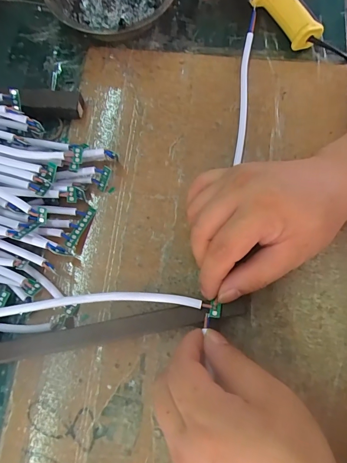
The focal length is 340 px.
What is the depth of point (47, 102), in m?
0.310
